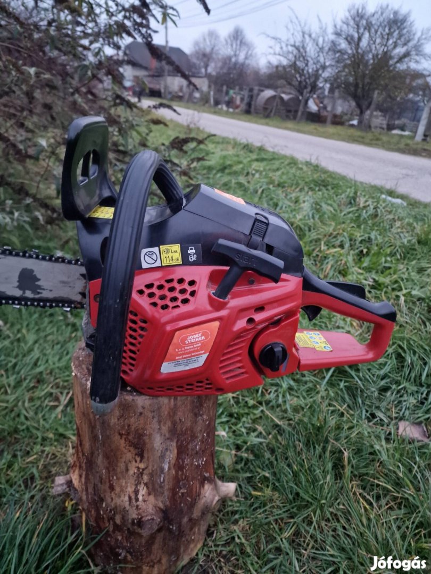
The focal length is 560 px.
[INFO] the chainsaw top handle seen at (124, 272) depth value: 26.3 in
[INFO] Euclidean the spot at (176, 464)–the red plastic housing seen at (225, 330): 9.9 in
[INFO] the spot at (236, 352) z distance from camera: 31.5 in
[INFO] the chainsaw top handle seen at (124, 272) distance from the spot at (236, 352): 8.7 in
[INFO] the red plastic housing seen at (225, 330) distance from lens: 30.4 in
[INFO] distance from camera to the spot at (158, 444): 33.3 in
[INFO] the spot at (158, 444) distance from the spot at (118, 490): 3.9 in
